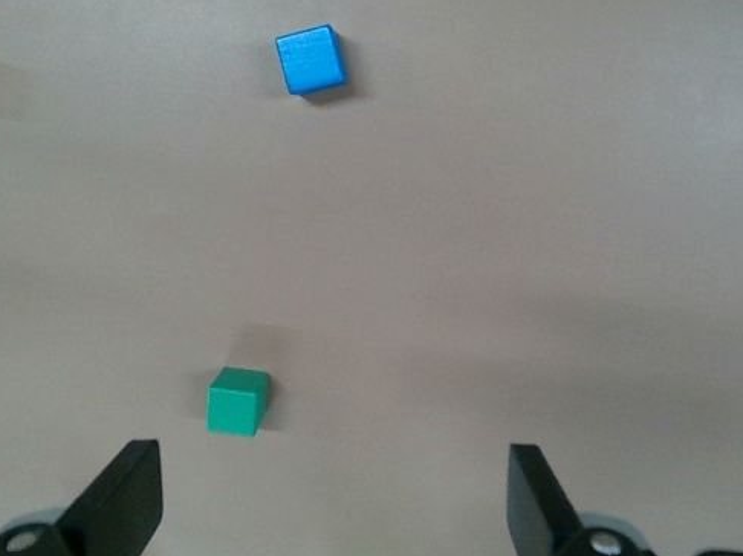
1. Find the blue block. Give the pixel, then the depth in inches. (Use "skip" if it's out of view.)
(311,60), 19.7 inches
2. the green cube how wide
(Use "skip" if it's out of view.)
approx. 2.3 inches
